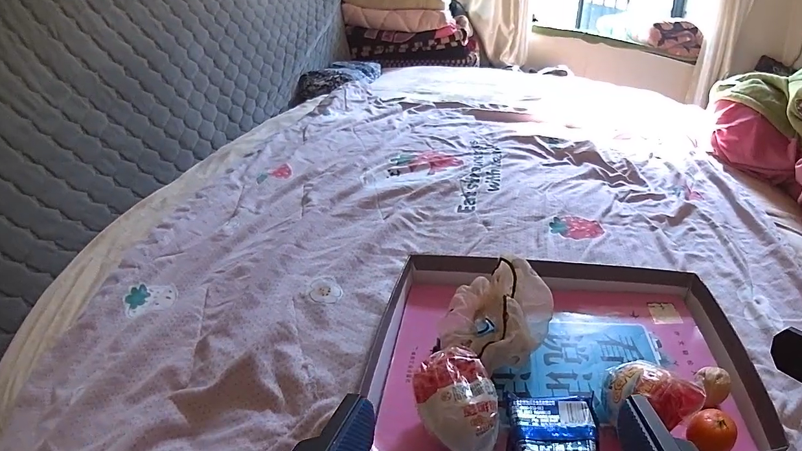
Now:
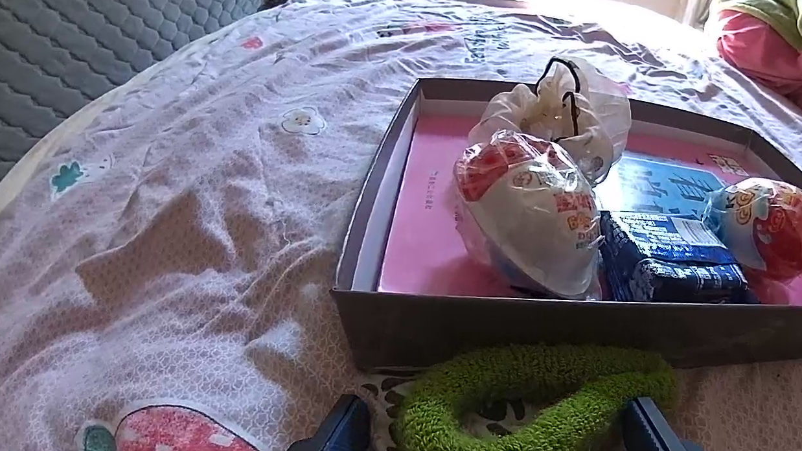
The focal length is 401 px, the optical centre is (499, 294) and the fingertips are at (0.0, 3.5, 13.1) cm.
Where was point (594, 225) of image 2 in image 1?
[489, 420]
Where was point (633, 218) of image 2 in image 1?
[528, 404]
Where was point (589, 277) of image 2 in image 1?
[491, 447]
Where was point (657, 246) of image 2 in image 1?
[536, 428]
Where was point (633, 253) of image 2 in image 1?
[518, 433]
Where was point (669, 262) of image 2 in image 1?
[539, 441]
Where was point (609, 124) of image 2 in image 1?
[535, 318]
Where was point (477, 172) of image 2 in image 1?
[423, 385]
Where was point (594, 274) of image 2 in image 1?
[495, 443]
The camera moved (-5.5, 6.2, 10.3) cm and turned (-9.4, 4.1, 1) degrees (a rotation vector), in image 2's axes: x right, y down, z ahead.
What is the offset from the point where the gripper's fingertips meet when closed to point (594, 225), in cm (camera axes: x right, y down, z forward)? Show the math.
In image 1: (489, 420)
Lens distortion: small
Without the rotation = (489, 420) rotated by (9.4, -4.1, -1) degrees = (463, 351)
Parallax in x = 463 − 594 = -131 px
Pixels from centre = 463 − 499 = -36 px
Depth = (focal length × move right − pixels from centre × move ahead) / parallax = (401 × (-5.5) − (-36) × 10.3) / (-131) = (-2205.5 − (-370.8)) / (-131) = -1834.7 / (-131) = 14.0 cm
Right of the camera = (x − centre x) × depth / focal length = (594 − 499) × 14.0 / 401 = 3.3 cm
Down from the camera = (y − centre y) × depth / focal length = (225 − 294) × 14.0 / 401 = -2.4 cm
Offset = (right, down, depth) − fingertips = (3.3, -2.4, 14.0) − (0.0, 3.5, 13.1) = (3.3, -5.9, 0.9) cm
Between the fingers? no
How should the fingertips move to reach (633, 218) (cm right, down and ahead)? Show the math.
In image 1: (528, 404)
Lens distortion: small
Without the rotation = (528, 404) rotated by (9.4, -4.1, -1) degrees = (500, 335)
Parallax in x = 500 − 633 = -133 px
Pixels from centre = 500 − 499 = 1 px
Depth = (focal length × move right − pixels from centre × move ahead) / parallax = (401 × (-5.5) − 1 × 10.3) / (-133) = (-2205.5 − 10.3) / (-133) = -2215.8 / (-133) = 16.7 cm
Right of the camera ≈ 5.9 cm
Down from the camera ≈ -3.3 cm
Offset = (right, down, depth) − fingertips = (5.9, -3.3, 16.7) − (0.0, 3.5, 13.1) = (5.9, -6.8, 3.6) cm
Between the fingers? no
